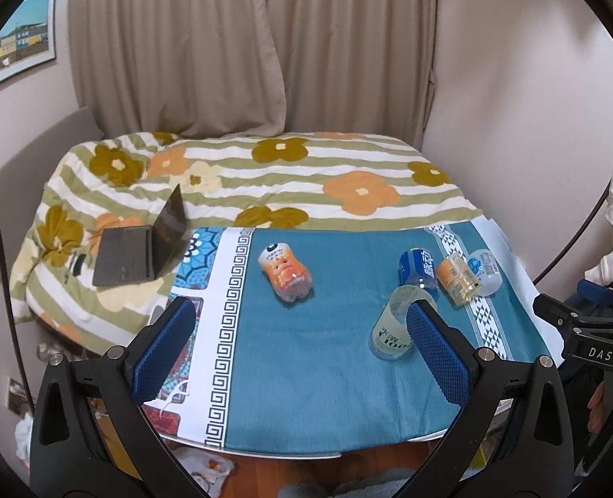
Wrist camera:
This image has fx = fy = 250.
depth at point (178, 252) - 698 mm
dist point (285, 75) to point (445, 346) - 1447 mm
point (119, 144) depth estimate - 982 mm
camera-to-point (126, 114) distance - 1040 mm
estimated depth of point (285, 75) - 1128 mm
